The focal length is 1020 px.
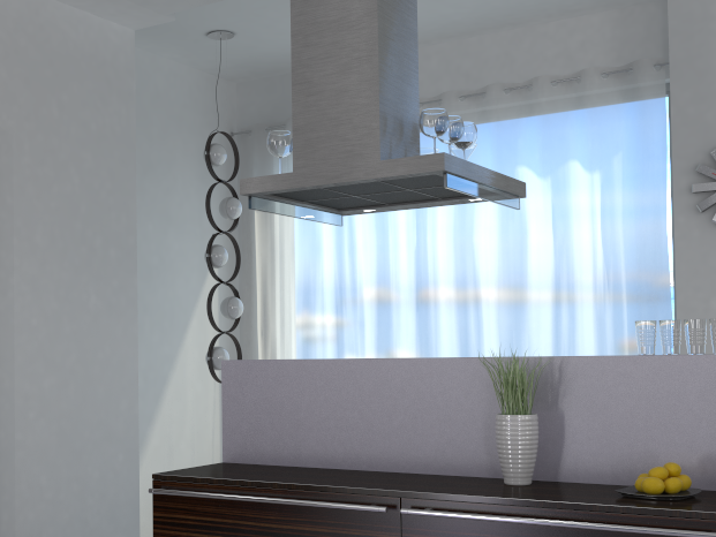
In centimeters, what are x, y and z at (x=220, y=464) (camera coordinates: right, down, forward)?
(-58, 84, 429)

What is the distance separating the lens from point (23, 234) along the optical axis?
16.5 feet

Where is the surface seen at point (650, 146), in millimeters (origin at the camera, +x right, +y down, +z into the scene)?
(1799, -745, 6525)

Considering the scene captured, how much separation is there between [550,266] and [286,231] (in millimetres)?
2109

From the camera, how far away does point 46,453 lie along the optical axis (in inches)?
200

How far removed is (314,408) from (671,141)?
333cm

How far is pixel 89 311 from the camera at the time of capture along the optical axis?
541 cm

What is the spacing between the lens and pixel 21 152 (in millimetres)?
5056

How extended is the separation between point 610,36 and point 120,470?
4.12m

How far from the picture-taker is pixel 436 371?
3936mm

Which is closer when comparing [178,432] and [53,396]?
[53,396]

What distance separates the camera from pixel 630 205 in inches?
260

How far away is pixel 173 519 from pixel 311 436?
66 centimetres

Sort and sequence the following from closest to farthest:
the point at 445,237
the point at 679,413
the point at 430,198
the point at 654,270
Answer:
the point at 679,413 < the point at 430,198 < the point at 654,270 < the point at 445,237

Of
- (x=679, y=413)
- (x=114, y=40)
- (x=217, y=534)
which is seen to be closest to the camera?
(x=679, y=413)

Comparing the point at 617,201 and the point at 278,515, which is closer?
the point at 278,515

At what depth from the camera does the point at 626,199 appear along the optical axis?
21.8 ft

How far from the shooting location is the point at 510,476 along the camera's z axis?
11.8 feet

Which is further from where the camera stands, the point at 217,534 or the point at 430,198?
the point at 430,198

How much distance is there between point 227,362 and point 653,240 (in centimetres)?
321

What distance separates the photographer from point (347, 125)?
427 centimetres

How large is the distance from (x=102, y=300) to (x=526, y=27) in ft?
11.4

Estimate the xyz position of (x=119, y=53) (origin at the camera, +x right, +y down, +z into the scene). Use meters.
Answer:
(-1.35, -1.21, 5.75)
